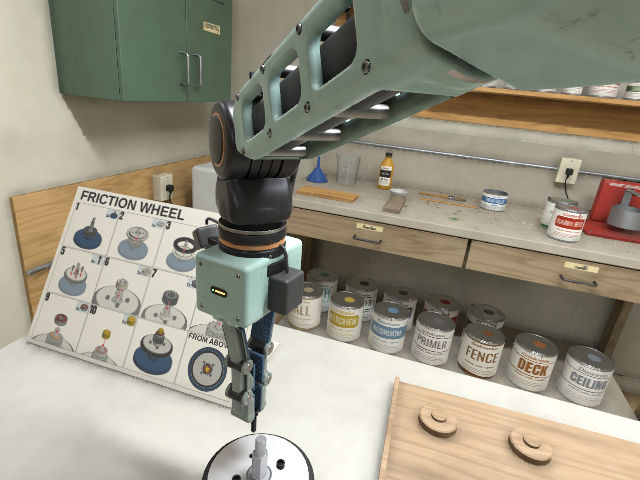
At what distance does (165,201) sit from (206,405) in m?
1.457

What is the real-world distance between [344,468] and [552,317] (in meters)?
1.997

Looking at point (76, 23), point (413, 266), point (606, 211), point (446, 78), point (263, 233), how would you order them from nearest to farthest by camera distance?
1. point (446, 78)
2. point (263, 233)
3. point (76, 23)
4. point (606, 211)
5. point (413, 266)

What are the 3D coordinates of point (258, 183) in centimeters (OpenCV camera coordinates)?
(-5.3, -4.9, 34.7)

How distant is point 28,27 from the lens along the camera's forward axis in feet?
3.885

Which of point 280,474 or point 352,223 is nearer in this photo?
point 280,474

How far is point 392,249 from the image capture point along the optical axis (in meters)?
1.660

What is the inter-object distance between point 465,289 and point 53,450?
6.777 ft

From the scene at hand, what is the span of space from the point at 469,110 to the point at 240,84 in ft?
4.079

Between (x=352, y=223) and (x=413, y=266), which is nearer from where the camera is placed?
(x=352, y=223)

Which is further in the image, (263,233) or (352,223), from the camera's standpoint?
(352,223)

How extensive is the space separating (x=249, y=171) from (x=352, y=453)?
1.480 ft

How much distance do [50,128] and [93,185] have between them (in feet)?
0.811

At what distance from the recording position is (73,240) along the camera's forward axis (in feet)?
2.480

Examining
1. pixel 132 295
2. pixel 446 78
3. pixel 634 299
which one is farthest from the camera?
pixel 634 299

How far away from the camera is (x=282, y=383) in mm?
701

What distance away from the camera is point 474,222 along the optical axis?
5.353ft

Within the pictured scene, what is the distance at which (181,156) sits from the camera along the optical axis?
6.526 feet

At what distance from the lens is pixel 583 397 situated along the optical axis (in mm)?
1656

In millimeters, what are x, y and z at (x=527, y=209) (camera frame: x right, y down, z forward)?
(997, -147, 1934)

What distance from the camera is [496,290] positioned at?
2192 millimetres

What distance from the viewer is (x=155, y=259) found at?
712mm

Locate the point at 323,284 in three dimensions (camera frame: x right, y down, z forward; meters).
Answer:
(0.018, 0.233, 2.111)
